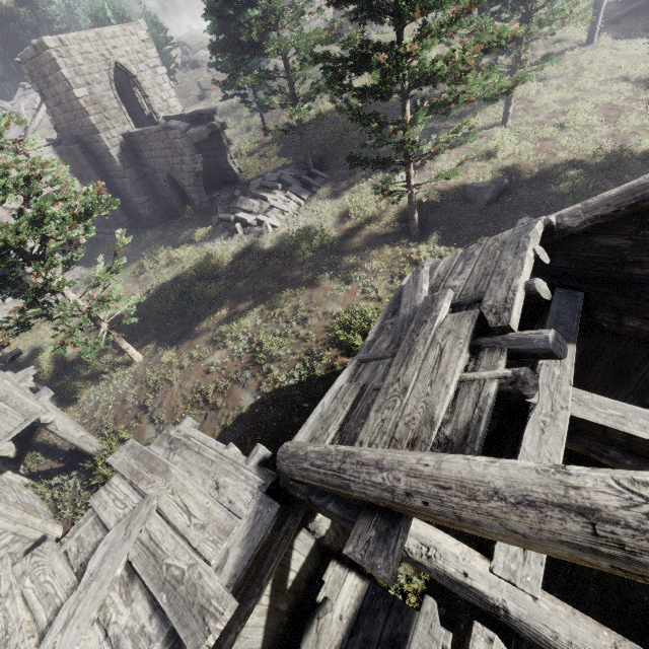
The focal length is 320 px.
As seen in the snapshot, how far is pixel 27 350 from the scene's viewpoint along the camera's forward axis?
55.6 feet

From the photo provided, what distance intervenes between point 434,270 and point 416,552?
459 cm

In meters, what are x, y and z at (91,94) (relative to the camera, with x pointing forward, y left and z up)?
(17.84, 12.80, 12.63)

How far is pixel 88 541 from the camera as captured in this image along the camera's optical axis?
4359 mm

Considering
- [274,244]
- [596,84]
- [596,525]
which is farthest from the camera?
[596,84]

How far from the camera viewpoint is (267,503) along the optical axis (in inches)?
150

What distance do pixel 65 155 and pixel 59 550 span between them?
2332 centimetres

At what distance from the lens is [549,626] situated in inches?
102

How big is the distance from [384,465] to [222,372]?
9.48 m

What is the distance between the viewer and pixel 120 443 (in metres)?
10.6

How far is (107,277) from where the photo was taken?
10891mm

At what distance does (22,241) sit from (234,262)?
799 cm

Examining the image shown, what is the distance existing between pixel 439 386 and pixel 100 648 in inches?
170

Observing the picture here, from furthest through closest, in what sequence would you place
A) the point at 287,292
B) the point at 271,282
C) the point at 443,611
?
1. the point at 271,282
2. the point at 287,292
3. the point at 443,611

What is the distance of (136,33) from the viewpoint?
18.9 m

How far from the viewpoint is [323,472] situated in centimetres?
322

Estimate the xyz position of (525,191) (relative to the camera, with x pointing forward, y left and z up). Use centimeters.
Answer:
(1327, -823, 545)

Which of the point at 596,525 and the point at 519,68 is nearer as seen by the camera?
the point at 596,525

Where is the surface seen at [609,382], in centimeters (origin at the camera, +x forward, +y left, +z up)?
(631, -555, -113)

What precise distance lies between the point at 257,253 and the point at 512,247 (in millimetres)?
12298

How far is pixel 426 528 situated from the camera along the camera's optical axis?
3.25 meters

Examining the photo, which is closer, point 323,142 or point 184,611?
point 184,611
